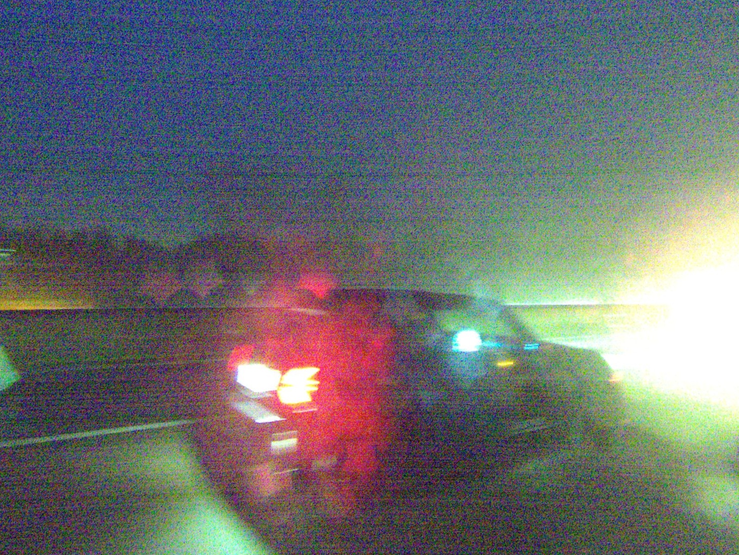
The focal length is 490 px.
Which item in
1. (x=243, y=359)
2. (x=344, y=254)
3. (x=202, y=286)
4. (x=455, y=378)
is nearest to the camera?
(x=243, y=359)

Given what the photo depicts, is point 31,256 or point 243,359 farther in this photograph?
point 31,256

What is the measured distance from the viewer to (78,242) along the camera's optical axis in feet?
65.3

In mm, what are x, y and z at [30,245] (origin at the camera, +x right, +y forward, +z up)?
(-13332, 19171, 1213)

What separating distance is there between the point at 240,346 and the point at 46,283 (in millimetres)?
19938

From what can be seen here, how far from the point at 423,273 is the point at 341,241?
9.68m

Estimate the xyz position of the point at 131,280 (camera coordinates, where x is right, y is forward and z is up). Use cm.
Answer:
(-154, 317, -2)

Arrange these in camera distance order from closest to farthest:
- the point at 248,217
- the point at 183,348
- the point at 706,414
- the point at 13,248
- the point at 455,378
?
the point at 183,348 < the point at 455,378 < the point at 706,414 < the point at 13,248 < the point at 248,217

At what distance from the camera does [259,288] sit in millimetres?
3646

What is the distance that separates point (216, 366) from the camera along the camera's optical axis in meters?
2.98

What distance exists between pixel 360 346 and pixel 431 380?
585mm

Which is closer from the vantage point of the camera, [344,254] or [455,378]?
[455,378]

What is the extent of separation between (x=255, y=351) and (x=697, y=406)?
5.85 metres

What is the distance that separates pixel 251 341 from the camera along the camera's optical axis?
340 centimetres

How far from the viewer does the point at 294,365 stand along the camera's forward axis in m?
2.99

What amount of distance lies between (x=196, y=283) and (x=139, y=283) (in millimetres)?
388

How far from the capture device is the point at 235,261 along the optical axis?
4011 centimetres

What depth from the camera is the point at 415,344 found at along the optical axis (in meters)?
4.28

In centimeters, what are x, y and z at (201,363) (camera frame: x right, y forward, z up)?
(-104, 302, -51)

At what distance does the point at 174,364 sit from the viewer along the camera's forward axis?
2799 mm

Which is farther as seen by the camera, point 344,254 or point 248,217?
point 344,254

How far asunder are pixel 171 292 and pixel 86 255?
20073 millimetres

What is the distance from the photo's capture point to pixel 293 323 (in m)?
4.06
